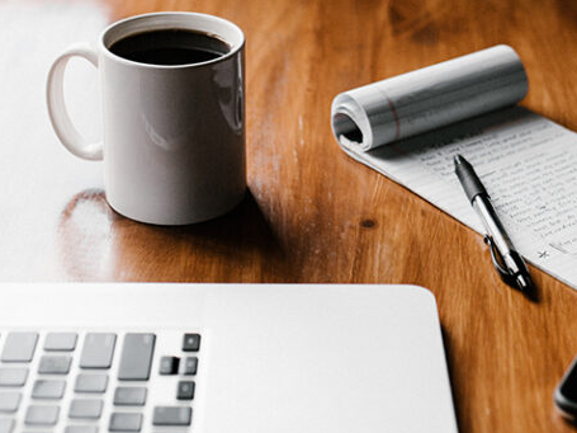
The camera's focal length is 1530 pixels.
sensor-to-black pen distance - 775 mm.
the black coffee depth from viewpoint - 785 mm.
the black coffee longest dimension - 60 mm.
